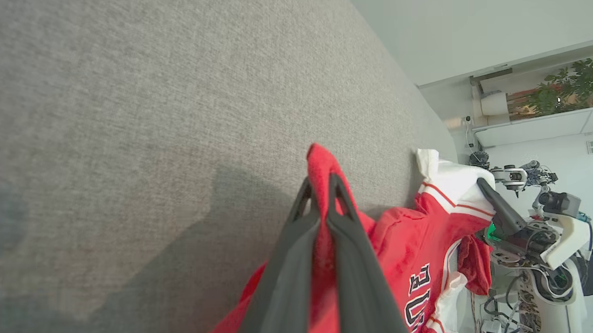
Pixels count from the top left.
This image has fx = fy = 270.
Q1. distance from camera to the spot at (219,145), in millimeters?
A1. 121 millimeters.

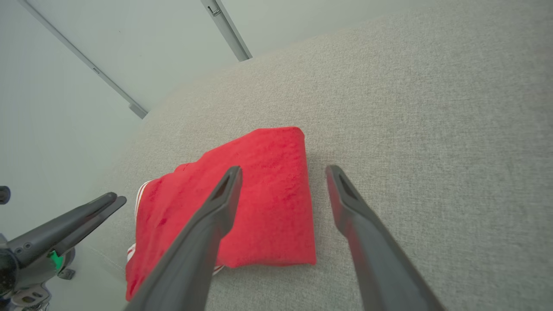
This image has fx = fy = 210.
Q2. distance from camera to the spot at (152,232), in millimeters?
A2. 194 millimeters.

